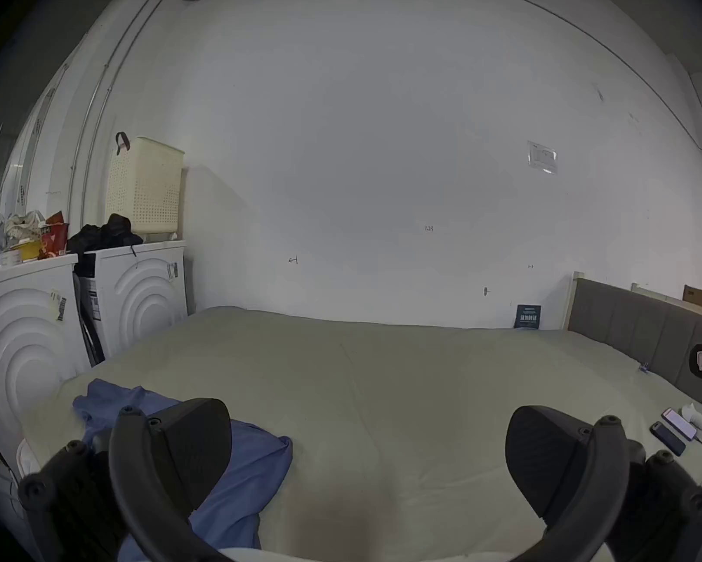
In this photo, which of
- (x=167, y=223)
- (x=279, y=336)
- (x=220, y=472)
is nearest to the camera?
(x=220, y=472)

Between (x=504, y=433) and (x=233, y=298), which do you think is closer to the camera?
(x=504, y=433)

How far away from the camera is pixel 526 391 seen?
1.734 ft

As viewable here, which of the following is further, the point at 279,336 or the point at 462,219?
the point at 462,219

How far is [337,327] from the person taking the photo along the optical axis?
104.2cm

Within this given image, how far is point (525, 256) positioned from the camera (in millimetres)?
1087

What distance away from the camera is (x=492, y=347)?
858 millimetres

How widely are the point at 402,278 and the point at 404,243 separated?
0.165 meters

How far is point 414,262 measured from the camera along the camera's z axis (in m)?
1.141

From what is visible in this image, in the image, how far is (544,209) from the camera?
3.399ft

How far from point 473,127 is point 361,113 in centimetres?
57.6

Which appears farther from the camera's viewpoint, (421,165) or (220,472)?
(421,165)

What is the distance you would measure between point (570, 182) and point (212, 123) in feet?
6.936

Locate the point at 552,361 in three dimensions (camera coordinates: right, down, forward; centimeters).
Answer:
(74.9, 29.8, 68.5)

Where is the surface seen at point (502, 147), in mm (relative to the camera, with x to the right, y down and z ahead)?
(771, -712, 1007)

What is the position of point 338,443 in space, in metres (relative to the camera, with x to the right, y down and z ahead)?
(-0.029, 0.300, 0.394)

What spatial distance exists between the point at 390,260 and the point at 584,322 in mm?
1124

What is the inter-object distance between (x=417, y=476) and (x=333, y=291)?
0.939 metres

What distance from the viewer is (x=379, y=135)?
105.7 centimetres

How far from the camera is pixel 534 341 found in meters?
0.894

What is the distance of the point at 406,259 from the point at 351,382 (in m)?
0.695

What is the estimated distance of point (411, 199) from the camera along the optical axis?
1.097 metres

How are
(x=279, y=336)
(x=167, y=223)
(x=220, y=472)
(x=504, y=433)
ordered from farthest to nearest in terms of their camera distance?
(x=167, y=223), (x=279, y=336), (x=504, y=433), (x=220, y=472)
